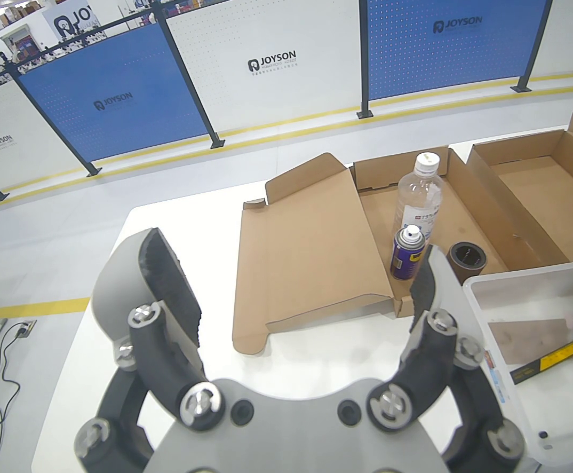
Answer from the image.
### How far is the blue spray can @ (406,254) to the black cylinder @ (468,258)?
A: 0.02 m
B: 0.09 m
C: 0.04 m
D: 0.01 m
B

### Is the black cylinder @ (468,258) more than 0.6 m from where the picture was taken?
A: Yes
B: No
B

### Tell me: the spot at pixel (201,152) or the spot at pixel (414,128), which is nearer the camera?
A: the spot at pixel (201,152)
B: the spot at pixel (414,128)
B

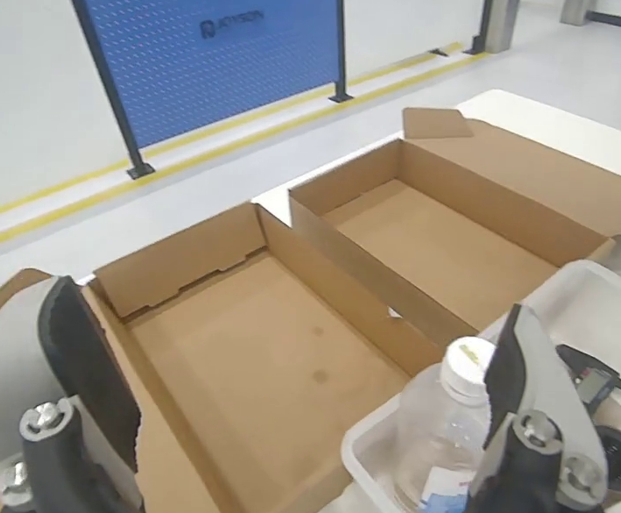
### How far is the spot at pixel (109,158) to the spot at pixel (576,324)?
A: 1.13 m
B: 2.46 m
B

### Is the spot at pixel (257,328) more than 0.3 m from where the picture was taken?
A: No
B: Yes
B

### Tell me: the spot at pixel (234,128) or the spot at pixel (109,158), which is nearer the camera?
A: the spot at pixel (234,128)
B: the spot at pixel (109,158)
B

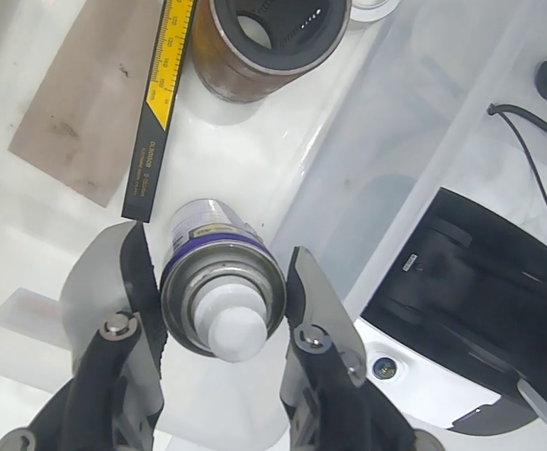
### How far is the yellow-and-black caliper @ (173,48) to the upright black cylindrical sleeve @ (273,5)?
A: 0.11 m
B: 0.05 m
B

### Is the yellow-and-black caliper @ (173,48) more than 0.4 m from where the picture was taken?
A: Yes
B: No
B

### Tell me: the small spray can @ (222,283) or the upright black cylindrical sleeve @ (273,5), which is nearer the camera?
A: the upright black cylindrical sleeve
B: the small spray can
B

